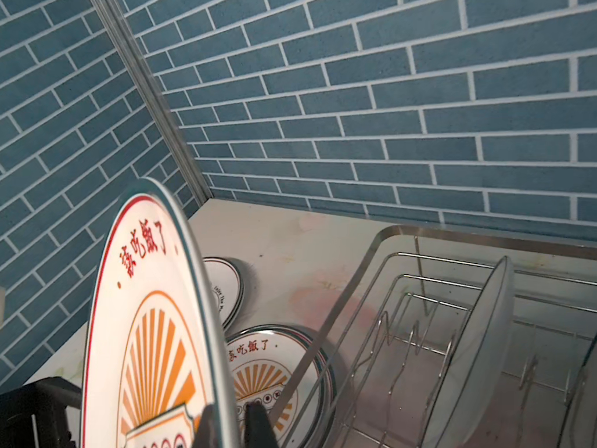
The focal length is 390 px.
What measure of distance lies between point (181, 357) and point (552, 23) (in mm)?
472

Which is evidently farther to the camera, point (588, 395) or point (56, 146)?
point (56, 146)

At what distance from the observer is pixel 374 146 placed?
2.081 feet

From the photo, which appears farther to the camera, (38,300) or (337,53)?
(38,300)

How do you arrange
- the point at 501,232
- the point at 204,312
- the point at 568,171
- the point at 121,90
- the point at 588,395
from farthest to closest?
the point at 121,90 > the point at 501,232 > the point at 568,171 > the point at 588,395 > the point at 204,312

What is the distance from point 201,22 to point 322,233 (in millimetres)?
405

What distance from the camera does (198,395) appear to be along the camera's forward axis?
0.124 meters

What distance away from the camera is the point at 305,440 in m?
0.432

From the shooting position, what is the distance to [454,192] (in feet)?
2.016

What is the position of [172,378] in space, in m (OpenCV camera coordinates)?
(-0.047, 0.053, 0.140)

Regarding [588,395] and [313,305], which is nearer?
[588,395]

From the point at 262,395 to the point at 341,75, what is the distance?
1.375ft

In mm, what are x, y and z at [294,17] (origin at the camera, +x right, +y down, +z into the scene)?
(-9, -279, 557)

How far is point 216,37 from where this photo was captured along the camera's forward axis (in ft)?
2.141

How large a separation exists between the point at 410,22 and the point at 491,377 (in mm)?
379

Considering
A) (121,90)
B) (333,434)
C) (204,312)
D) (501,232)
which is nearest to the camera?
(204,312)

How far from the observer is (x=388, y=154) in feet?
2.063

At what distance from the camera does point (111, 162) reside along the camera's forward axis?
2.575 ft

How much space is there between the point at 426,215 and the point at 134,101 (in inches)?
24.71

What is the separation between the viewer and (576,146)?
0.494 metres

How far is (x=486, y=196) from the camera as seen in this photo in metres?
0.594

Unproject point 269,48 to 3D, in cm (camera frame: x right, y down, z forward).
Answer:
(-4.9, -26.2, 61.3)

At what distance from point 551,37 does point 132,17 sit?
0.689 meters
